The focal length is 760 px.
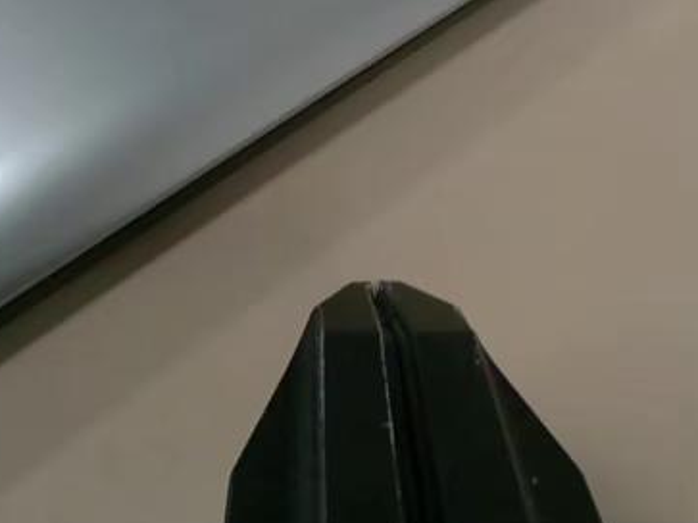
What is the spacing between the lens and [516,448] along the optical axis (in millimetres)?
68

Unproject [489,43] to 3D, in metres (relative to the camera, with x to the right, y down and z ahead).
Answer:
(0.027, -0.042, 0.147)

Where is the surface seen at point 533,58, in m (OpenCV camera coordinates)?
(0.036, -0.039, 0.148)

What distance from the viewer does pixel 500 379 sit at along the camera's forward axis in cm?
7.6

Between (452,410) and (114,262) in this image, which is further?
(114,262)

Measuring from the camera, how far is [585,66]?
15.0 cm

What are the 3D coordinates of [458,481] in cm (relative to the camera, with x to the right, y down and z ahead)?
(0.9, 1.8, 6.3)

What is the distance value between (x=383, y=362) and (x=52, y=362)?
5.0cm

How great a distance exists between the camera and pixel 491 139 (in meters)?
0.136

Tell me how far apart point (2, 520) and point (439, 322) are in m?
0.059

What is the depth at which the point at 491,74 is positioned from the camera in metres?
0.144

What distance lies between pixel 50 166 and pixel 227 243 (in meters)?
0.028

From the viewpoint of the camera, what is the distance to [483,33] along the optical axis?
0.149 meters

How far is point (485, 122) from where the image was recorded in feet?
0.452

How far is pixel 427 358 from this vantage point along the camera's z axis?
7.5 cm

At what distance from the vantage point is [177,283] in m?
0.109

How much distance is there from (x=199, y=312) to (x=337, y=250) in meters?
0.024

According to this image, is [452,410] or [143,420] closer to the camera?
[452,410]

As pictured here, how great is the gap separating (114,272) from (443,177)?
0.185 feet
